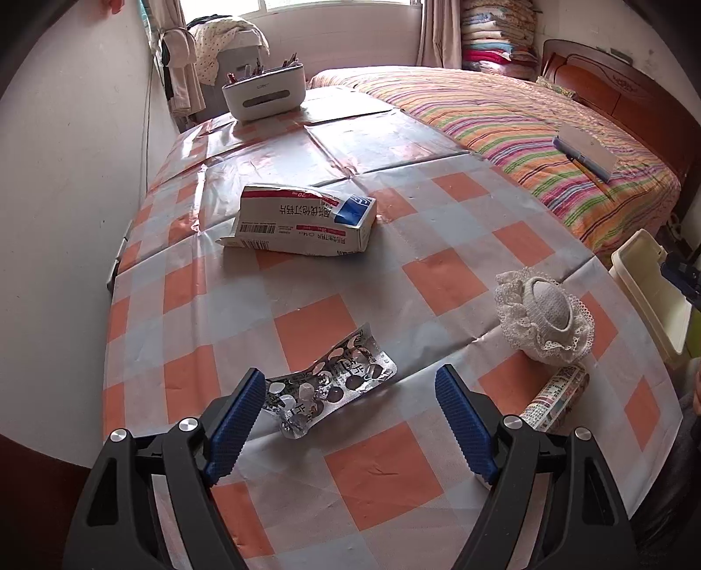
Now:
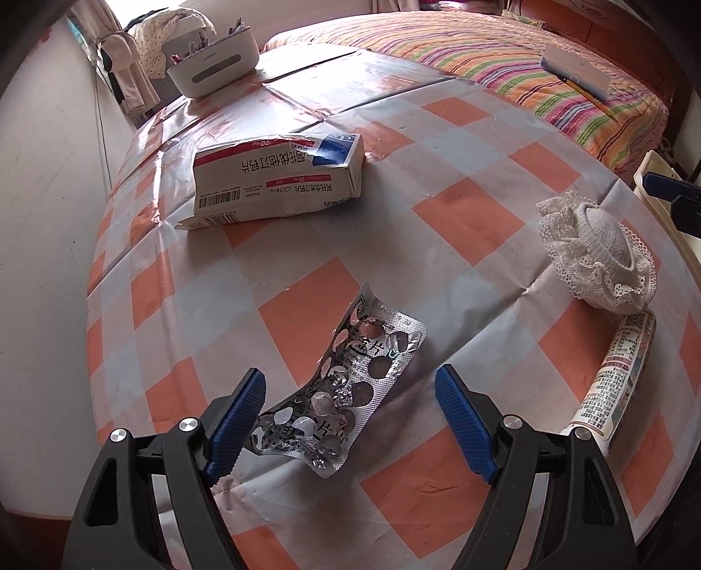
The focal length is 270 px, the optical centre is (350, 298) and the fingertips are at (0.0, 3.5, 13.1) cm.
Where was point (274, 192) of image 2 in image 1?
[301, 235]
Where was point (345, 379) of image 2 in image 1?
[328, 381]
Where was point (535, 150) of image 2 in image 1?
[518, 228]
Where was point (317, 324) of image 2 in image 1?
[316, 338]
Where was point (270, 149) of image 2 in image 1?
[305, 200]
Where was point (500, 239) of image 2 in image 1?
[464, 299]
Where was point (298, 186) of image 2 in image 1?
[320, 234]
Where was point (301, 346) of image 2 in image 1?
[301, 350]
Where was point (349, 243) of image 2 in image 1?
[350, 285]
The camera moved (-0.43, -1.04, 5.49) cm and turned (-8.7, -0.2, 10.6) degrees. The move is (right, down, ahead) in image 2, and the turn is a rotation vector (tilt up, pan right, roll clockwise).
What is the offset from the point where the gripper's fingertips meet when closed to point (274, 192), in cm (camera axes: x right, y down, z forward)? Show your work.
Match in image 1: (301, 235)
Lens distortion: too large to triangulate
Depth ~ 16.9 cm
Right of the camera ~ -5.2 cm
Down from the camera ~ -7.2 cm
Offset = (right, down, depth) - fingertips = (-5.2, -7.2, 16.9) - (0.0, 3.5, 13.1) = (-5.2, -10.7, 3.8) cm
Between the fingers? no
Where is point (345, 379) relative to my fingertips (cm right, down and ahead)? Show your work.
Match in image 1: (328, 381)
Lens distortion: small
Corrected for the turn = (328, 381) rotated by (8.7, 0.2, -10.6) degrees = (341, 340)
Disparity in y = 340 - 379 = -39 px
Pixels from centre = 340 - 298 = 42 px
Depth = (focal length * move down - pixels from centre * move ahead) / disparity = (270 * (-1.04) - 42 * 5.49) / (-39) = (-280.8 - 230.58) / (-39) = -511.38 / (-39) = 13.1 cm
Right of the camera ~ -0.3 cm
Down from the camera ~ 4.1 cm
Offset = (right, down, depth) - fingertips = (-0.3, 4.1, 13.1) - (0.0, 3.5, 13.1) = (-0.3, 0.6, 0.0) cm
Between the fingers? yes
